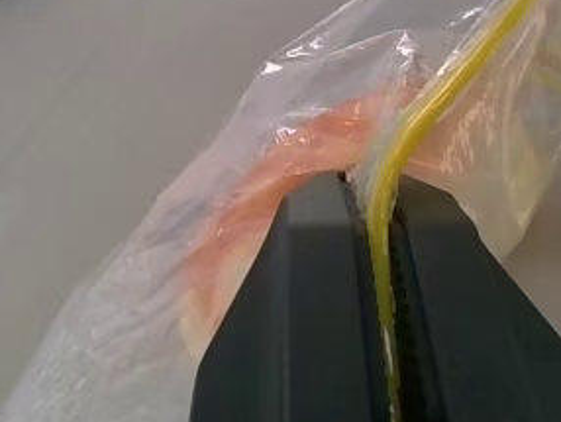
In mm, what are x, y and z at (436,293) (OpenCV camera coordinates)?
(14, 7, 71)

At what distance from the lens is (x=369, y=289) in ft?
0.241

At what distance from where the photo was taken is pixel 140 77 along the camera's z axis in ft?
1.101

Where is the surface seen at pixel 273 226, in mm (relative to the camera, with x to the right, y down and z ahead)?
(-1, 2, 82)

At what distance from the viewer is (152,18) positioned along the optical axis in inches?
14.79

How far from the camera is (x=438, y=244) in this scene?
76 millimetres

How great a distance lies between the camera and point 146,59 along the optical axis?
345mm

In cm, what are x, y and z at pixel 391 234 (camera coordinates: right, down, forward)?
(1.1, 0.2, 8.1)

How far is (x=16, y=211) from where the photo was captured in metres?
0.290

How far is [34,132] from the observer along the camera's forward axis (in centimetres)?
32.9

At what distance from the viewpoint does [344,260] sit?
75 mm

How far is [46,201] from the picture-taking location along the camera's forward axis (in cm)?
28.8
